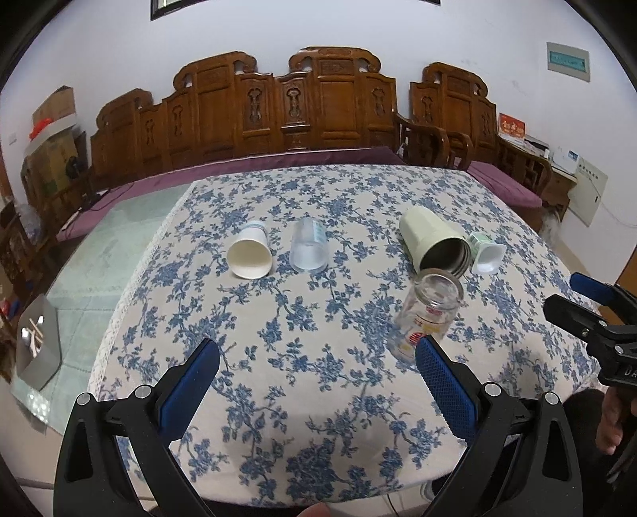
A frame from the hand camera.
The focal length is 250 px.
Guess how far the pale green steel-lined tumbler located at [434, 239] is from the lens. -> The depth is 30.5 cm.
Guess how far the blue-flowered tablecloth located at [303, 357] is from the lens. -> The depth is 27.6 cm.
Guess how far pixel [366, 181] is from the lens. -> The depth is 64.3 cm.
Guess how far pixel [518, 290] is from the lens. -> The depth is 33.6 cm.
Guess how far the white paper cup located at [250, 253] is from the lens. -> The depth is 35.2 cm.
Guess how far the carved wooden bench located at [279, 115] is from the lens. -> The depth is 116.2 cm.
